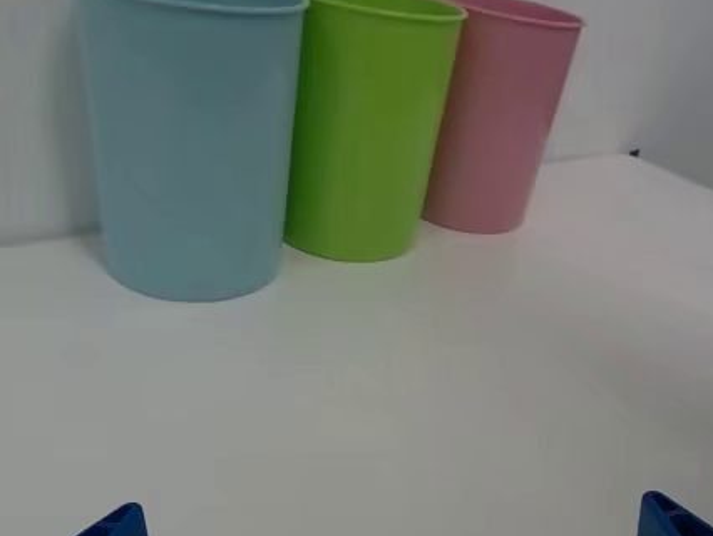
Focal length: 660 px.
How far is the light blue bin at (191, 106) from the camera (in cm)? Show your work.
True size ≈ 14.4 cm
Opposite edges: (91, 125), (289, 146)
Apparent size = √((289 − 91)² + (146 − 125)²) = 199 px
Distance = focal length × true size / apparent size = 660 × 14.4 / 199 = 47.8 cm
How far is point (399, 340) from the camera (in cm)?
53.4
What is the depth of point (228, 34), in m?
0.42
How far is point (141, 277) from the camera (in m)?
0.52
